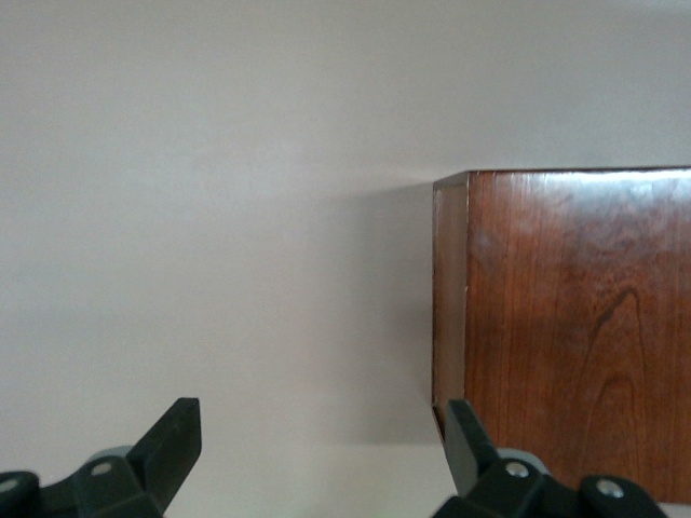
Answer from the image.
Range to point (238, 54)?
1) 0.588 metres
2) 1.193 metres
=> 1)
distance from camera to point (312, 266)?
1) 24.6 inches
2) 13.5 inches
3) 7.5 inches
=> 1)
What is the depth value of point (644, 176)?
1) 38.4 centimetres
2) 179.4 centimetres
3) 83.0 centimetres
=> 1)
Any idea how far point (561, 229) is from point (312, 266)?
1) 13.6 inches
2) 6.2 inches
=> 1)
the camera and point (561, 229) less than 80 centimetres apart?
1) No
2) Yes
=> 2)
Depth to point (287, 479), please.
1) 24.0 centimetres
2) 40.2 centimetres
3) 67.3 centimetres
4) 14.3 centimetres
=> 3)
